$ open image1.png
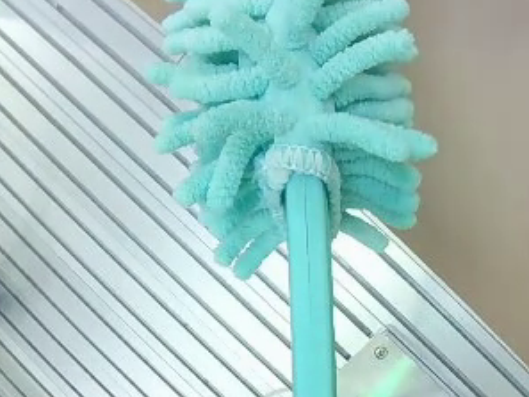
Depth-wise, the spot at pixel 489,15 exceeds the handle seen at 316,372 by 9 inches.
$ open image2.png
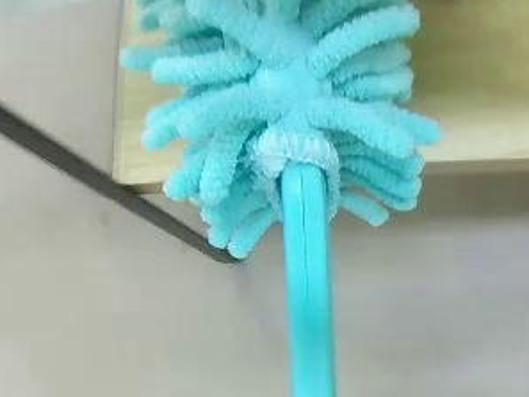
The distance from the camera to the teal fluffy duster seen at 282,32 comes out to 6 inches.
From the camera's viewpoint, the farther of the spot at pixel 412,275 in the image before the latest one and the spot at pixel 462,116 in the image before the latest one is the spot at pixel 412,275 in the image before the latest one.
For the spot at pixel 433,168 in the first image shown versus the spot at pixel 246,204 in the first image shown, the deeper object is the spot at pixel 433,168 in the first image shown.
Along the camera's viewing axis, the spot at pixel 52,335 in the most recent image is 16 inches out.
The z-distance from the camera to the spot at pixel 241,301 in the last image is 15 inches.
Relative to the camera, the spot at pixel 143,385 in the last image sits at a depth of 15 inches.
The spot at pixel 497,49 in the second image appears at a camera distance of 8 inches.
